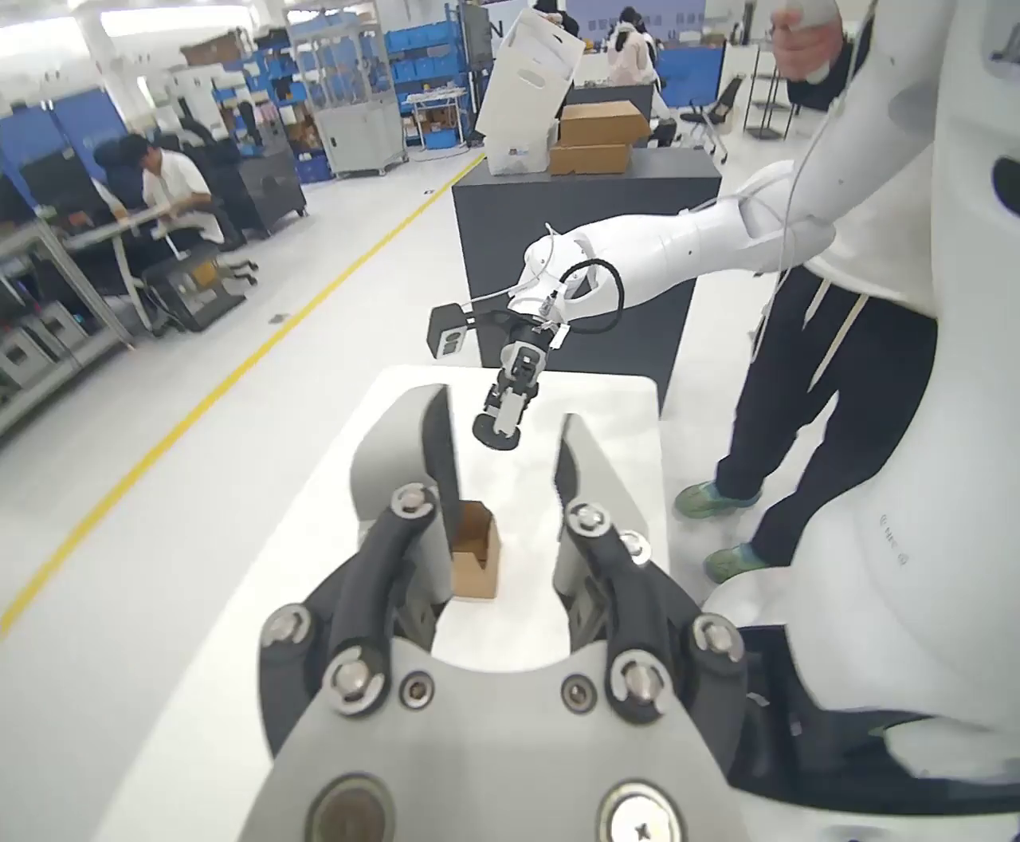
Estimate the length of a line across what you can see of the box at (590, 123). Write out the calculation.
True span: about 22.9 cm
Edge pixels: (560, 124), (648, 122)
Span in pixels = sqrt((648 - 560)^2 + (124 - 122)^2) = 88 px
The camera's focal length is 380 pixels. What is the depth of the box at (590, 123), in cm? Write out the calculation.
Depth = focal length * true span / span in pixels = 380 * 22.9 / 88 = 98.9 cm
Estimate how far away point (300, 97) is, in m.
5.11
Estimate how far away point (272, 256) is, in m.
3.51
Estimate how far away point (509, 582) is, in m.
0.52
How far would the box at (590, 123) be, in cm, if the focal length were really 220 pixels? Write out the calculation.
Depth = focal length * true span / span in pixels = 220 * 22.9 / 88 = 57.2 cm
